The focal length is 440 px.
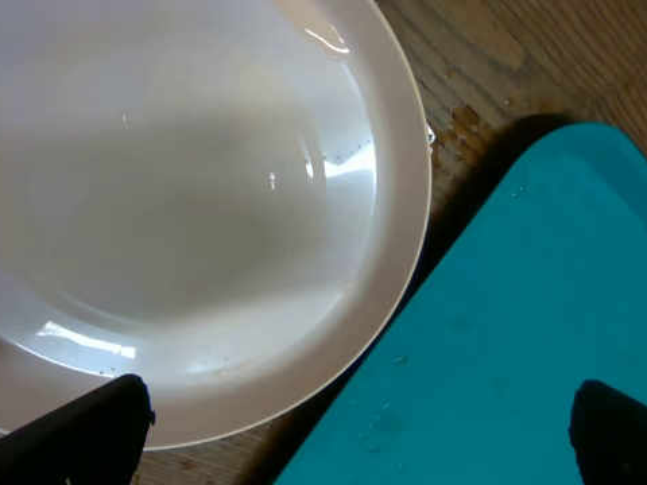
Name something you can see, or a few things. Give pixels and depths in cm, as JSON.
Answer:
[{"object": "tray", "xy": [574, 310], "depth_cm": 24.0}]

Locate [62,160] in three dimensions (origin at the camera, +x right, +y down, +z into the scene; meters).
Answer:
(-0.091, -0.029, 0.161)

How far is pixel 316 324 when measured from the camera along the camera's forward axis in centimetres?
19.4

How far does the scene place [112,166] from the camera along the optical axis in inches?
6.49

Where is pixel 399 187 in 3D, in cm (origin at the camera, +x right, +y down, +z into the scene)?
(3.2, -2.3, 17.9)

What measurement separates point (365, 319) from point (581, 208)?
0.133 meters

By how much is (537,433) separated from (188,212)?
247 millimetres

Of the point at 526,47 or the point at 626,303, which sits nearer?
the point at 526,47

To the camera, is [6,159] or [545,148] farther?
[545,148]

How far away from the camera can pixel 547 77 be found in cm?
19.3

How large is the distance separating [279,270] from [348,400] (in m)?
0.081

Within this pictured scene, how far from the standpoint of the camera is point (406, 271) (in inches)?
6.96

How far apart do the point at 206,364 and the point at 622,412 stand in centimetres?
15.7

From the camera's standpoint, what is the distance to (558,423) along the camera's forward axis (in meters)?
0.268

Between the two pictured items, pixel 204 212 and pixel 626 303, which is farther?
pixel 626 303

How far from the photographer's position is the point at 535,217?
0.703 ft

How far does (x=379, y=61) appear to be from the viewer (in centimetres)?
16.6

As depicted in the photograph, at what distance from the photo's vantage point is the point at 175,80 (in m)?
0.160
